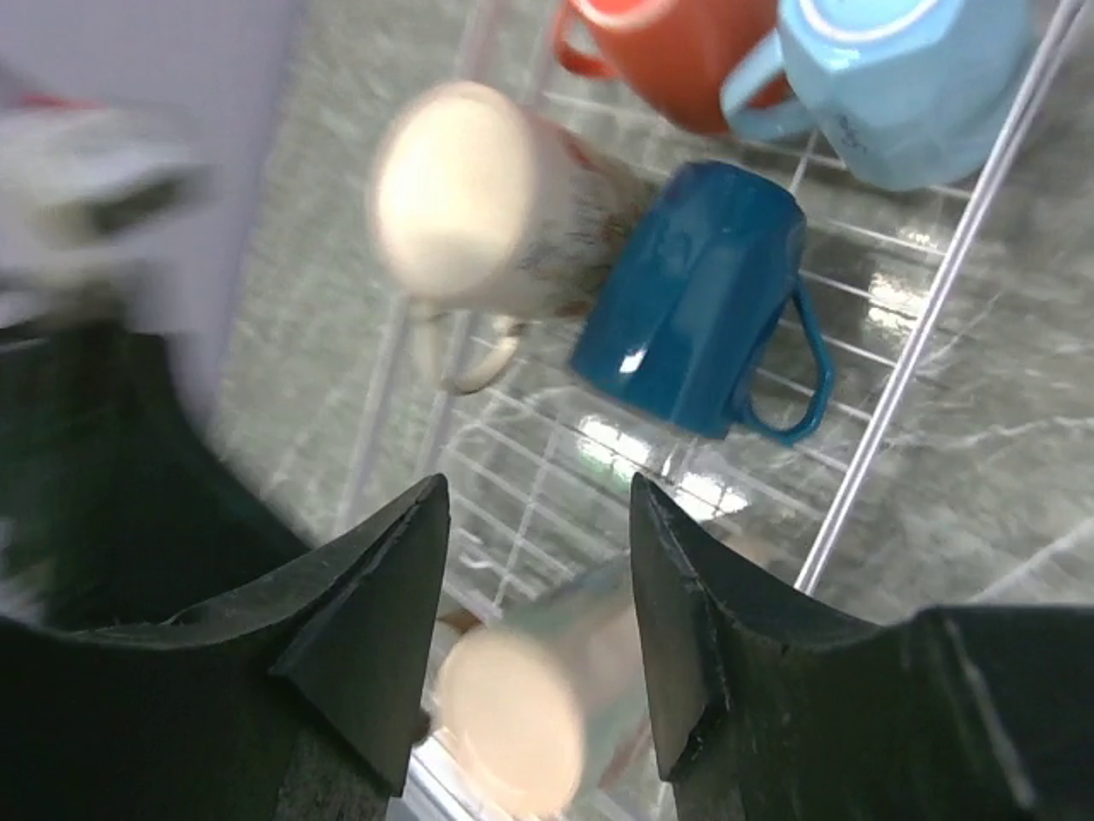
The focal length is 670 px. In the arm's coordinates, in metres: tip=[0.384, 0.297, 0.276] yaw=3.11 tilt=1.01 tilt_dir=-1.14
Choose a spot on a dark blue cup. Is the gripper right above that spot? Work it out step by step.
Dark blue cup: at (693, 300)
Where the gripper would land: (809, 440)
Error right in the image: about -0.028 m
Error up in the image: about 0.061 m
Image right, in the arm's axes = (cos(yaw), sin(yaw)) = (cos(3.11), sin(3.11)) = (-1.000, 0.032)
Image up, in the arm's axes = (-sin(yaw), cos(yaw)) = (-0.032, -1.000)
Move = error right * image right + error up * image up = -0.028 * (-1.000, 0.032) + 0.061 * (-0.032, -1.000) = (0.026, -0.062) m
Target = tip + move = (0.384, 0.297) + (0.026, -0.062) = (0.410, 0.235) m
Length of the move = sqrt(0.026^2 + (-0.062)^2) = 0.067 m
Lined up (within 0.02 m)? 0.067 >= 0.02, so no
